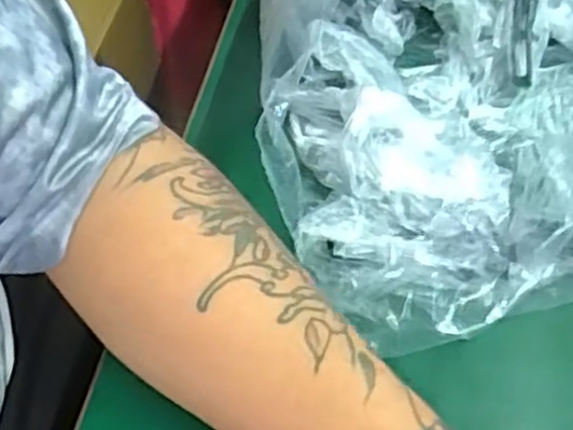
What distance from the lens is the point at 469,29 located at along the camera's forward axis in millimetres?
415

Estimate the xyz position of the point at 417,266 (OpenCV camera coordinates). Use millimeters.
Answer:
(63, 24, 376)

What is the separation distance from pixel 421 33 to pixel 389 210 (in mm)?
135

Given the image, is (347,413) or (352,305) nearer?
(347,413)

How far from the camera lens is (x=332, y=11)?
1.408 feet

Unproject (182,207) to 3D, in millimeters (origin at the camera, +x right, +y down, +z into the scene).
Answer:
(-47, -4, 339)

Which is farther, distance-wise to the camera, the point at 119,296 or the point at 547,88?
the point at 547,88

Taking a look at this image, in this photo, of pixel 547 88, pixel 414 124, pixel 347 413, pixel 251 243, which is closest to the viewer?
pixel 347 413

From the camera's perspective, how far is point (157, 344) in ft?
1.130

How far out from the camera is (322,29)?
407 millimetres

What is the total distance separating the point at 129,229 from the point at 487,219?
17.9cm

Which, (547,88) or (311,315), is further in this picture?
(547,88)

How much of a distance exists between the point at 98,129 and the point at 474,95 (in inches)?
8.63

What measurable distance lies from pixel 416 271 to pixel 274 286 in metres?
0.081

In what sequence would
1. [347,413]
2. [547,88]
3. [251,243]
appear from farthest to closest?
[547,88] → [251,243] → [347,413]

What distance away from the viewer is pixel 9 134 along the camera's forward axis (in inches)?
11.68

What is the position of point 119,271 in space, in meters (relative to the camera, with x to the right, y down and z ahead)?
(-0.075, 0.024, 0.335)

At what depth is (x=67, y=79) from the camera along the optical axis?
32.3 centimetres

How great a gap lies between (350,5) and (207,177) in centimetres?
14.1

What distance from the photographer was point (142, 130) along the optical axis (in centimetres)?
35.2

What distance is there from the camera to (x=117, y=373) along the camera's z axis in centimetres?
36.8

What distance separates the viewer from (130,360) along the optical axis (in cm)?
36.2

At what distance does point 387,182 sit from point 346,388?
114 millimetres
